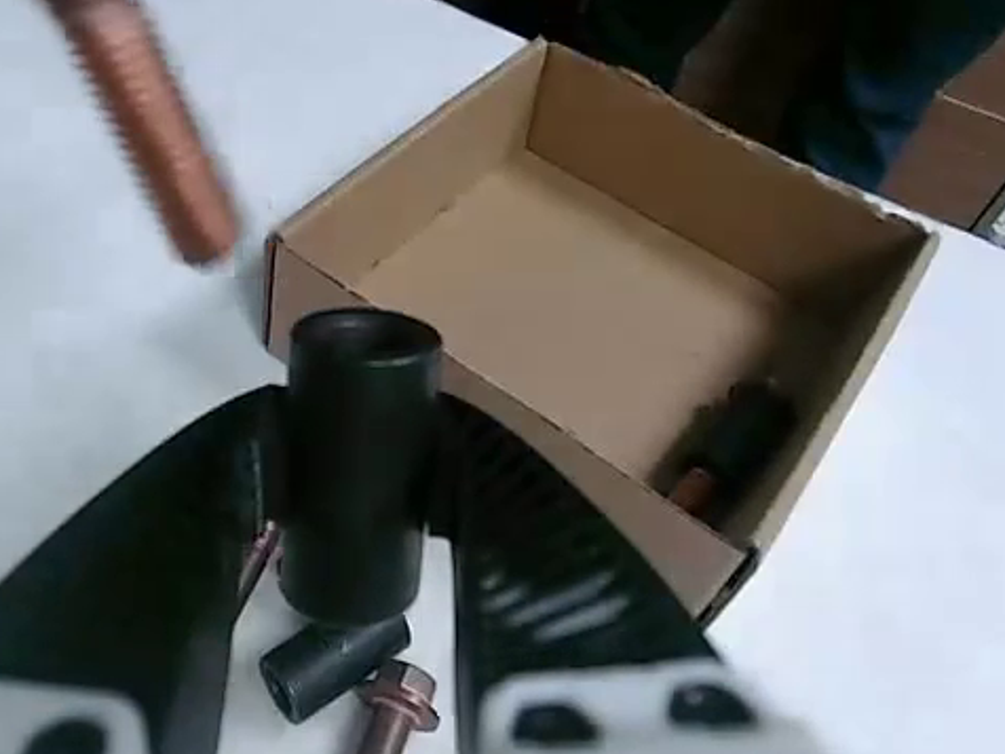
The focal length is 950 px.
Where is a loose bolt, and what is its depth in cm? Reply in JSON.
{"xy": [389, 727], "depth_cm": 22.1}
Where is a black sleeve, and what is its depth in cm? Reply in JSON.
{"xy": [353, 455], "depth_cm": 12.8}
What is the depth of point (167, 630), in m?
0.088
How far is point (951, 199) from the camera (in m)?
1.097
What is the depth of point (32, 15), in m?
0.424
